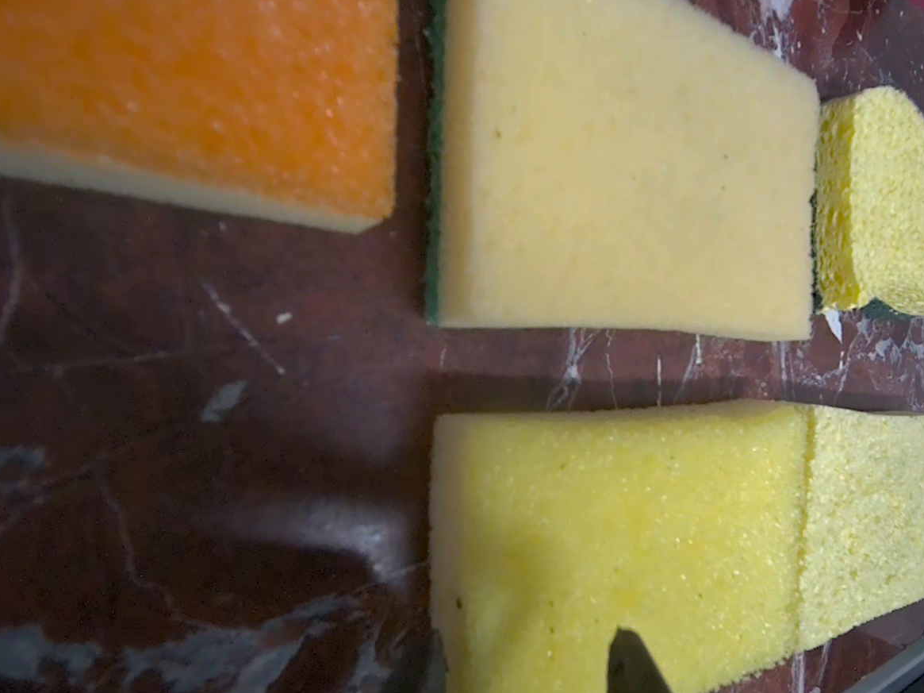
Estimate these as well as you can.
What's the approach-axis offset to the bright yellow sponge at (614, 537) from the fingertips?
1.0 inches
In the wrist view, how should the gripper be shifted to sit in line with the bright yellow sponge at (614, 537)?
right: 0.8 inches, then up: 0.1 inches
